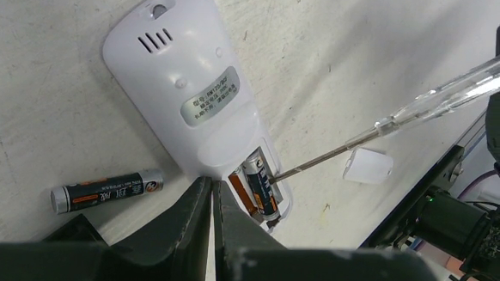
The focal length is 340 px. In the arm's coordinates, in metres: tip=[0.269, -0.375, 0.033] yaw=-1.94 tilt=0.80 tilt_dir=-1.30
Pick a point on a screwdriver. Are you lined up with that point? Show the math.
Screwdriver: pixel (478, 83)
Going straight down, the gripper lands at: (190, 171)
Gap right in the image ≈ 0.079 m
Gap up in the image ≈ 0.047 m
Image right, in the arm's axes = (cos(yaw), sin(yaw)) = (cos(-1.94), sin(-1.94)) = (-0.361, -0.933)
Image up, in the arm's axes = (-sin(yaw), cos(yaw)) = (0.933, -0.361)
Move = gap right × image right + gap up × image up = 0.079 × (-0.361, -0.933) + 0.047 × (0.933, -0.361) = (0.015, -0.091) m
Goal = tip + move = (0.269, -0.375) + (0.015, -0.091) = (0.284, -0.466) m
Length of the move = √(0.015² + (-0.091)²) = 0.092 m
Lined up (within 0.02 m)? 0.092 ≥ 0.02, so no
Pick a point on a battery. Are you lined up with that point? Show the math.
Battery: pixel (69, 198)
Going straight down, the gripper lands at: (190, 171)
Gap right in the image ≈ -0.057 m
Gap up in the image ≈ 0.011 m, after correcting for the viewing angle (in raw pixels, the point is below the landing spot)
Image right, in the arm's axes = (cos(yaw), sin(yaw)) = (cos(-1.94), sin(-1.94)) = (-0.361, -0.933)
Image up, in the arm's axes = (-sin(yaw), cos(yaw)) = (0.933, -0.361)
Move = gap right × image right + gap up × image up = -0.057 × (-0.361, -0.933) + 0.011 × (0.933, -0.361) = (0.031, 0.049) m
Goal = tip + move = (0.269, -0.375) + (0.031, 0.049) = (0.300, -0.326) m
Length of the move = √(0.031² + 0.049²) = 0.058 m
Lined up (within 0.02 m)? 0.058 ≥ 0.02, so no
